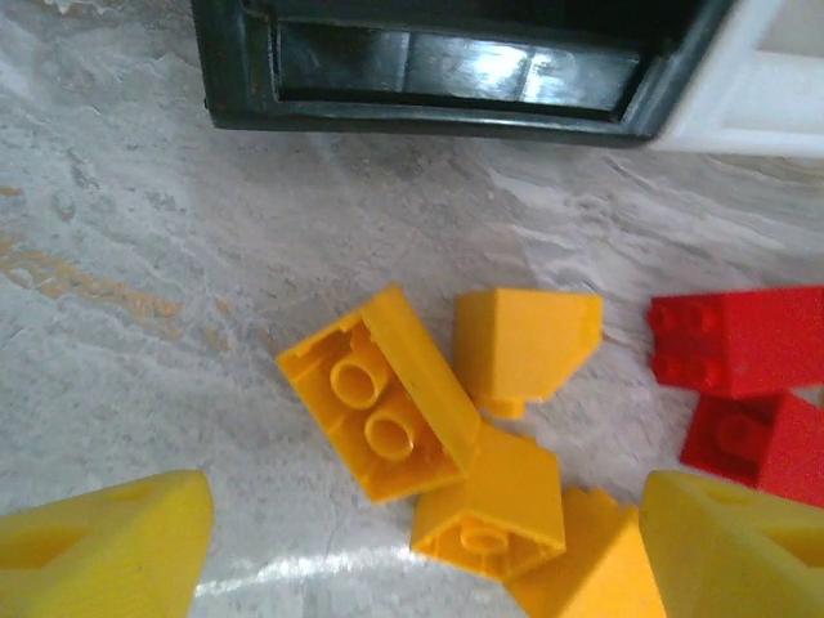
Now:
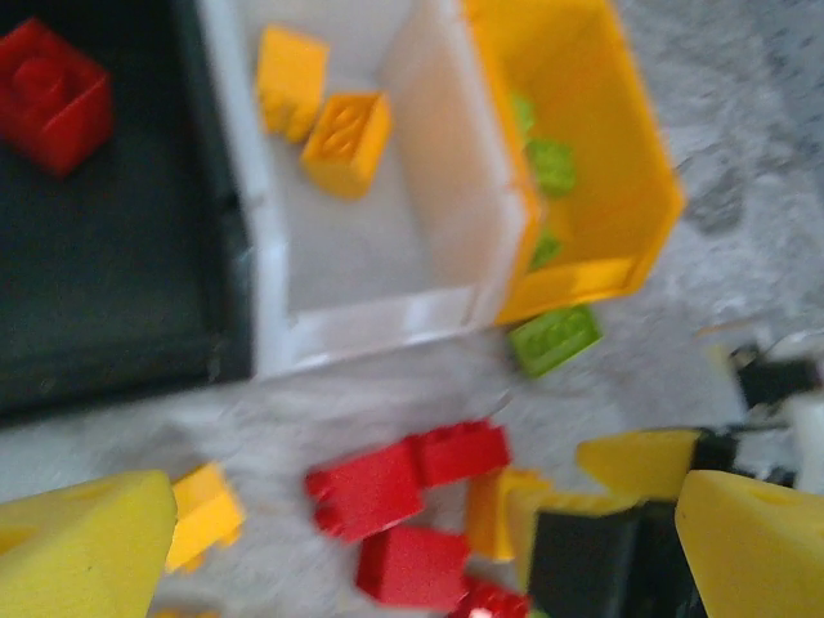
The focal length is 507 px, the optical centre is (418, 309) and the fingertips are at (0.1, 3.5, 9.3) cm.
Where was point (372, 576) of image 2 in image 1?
[729, 454]
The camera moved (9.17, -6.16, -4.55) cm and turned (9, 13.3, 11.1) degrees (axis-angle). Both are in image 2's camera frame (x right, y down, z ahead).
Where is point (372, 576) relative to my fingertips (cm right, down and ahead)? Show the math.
In image 1: (729, 454)
Lens distortion: small
Corrected for the turn = (729, 454) rotated by (-9, -13.3, -11.1) degrees = (623, 474)
Shift in x = 623 - 372 = 251 px
Pixels from centre = 623 - 418 = 205 px
Depth = (focal length * move right - pixels from centre * move ahead) / shift = (507 * 9.17 - 205 * (-4.55)) / 251 = (4649.19 - (-932.75)) / 251 = 5581.94 / 251 = 22.2 cm
Right of the camera = (x - centre x) * depth / focal length = (372 - 418) * 22.2 / 507 = -2.0 cm
Down from the camera = (y - centre y) * depth / focal length = (576 - 309) * 22.2 / 507 = 11.7 cm
Offset = (right, down, depth) - fingertips = (-2.0, 11.7, 22.2) - (0.1, 3.5, 9.3) = (-2.1, 8.2, 12.9) cm
Would the fingertips close on that exact spot? no
